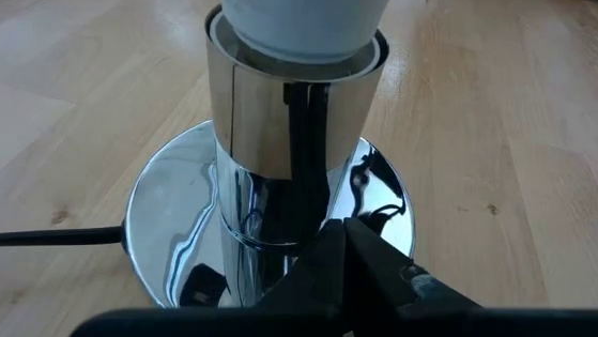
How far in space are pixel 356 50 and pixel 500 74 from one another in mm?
224

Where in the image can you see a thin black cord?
(41,236)

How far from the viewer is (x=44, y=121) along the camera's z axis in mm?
184

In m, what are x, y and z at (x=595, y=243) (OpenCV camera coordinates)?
(0.147, 0.037, 0.164)

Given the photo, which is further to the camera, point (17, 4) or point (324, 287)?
point (17, 4)

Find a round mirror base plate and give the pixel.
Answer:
(170,226)

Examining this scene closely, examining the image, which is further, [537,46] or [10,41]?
[537,46]

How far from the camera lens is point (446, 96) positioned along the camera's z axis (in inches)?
8.93

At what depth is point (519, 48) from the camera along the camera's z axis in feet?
0.93

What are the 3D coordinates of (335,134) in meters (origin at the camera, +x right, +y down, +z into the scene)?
(0.009, -0.009, 0.088)

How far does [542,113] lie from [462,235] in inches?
5.09

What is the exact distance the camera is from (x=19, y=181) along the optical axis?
0.16m

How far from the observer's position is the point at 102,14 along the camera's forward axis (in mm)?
258

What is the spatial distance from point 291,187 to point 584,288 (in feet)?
0.49

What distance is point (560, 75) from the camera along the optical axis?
0.26 metres

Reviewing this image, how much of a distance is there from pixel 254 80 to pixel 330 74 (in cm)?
1.7

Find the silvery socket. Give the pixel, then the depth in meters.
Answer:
(282,120), 0.083 meters

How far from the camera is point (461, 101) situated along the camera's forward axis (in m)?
0.23

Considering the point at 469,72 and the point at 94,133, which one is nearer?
the point at 94,133

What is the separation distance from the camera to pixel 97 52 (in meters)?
0.23
